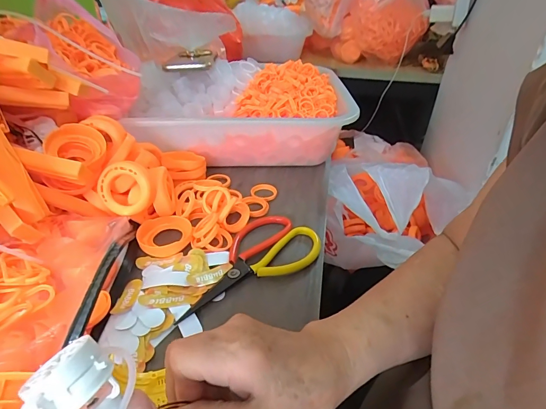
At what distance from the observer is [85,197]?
1.302 ft

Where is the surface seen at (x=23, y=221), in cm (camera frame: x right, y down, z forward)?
(-22.6, 1.5, 32.4)

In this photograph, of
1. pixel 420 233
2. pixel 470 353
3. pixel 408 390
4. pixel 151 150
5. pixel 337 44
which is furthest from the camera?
pixel 337 44

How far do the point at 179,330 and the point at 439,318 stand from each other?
208 millimetres

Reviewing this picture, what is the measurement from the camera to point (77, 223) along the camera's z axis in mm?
368

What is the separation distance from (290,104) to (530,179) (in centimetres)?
39.4

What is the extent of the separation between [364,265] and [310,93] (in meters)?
0.340

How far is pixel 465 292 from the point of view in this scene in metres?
0.197

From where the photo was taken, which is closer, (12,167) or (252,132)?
(12,167)

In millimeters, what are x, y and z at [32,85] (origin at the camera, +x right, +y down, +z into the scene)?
(-239, -119, 356)

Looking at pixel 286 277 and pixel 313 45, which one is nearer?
pixel 286 277

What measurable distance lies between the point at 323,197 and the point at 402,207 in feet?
0.635

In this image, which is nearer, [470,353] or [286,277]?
[470,353]

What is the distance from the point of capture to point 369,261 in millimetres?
680

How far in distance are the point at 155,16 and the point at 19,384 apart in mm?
546

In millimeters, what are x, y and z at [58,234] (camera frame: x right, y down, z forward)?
(-216, 31, 361)

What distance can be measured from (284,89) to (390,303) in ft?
1.309

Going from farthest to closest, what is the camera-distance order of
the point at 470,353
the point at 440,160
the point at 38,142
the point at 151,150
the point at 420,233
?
the point at 440,160
the point at 420,233
the point at 151,150
the point at 38,142
the point at 470,353

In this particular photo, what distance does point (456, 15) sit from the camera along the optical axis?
2.648 feet

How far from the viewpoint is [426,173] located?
632 millimetres

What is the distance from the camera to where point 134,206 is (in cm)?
38.1

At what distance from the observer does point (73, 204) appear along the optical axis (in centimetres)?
38.4

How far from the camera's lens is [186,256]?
1.223ft
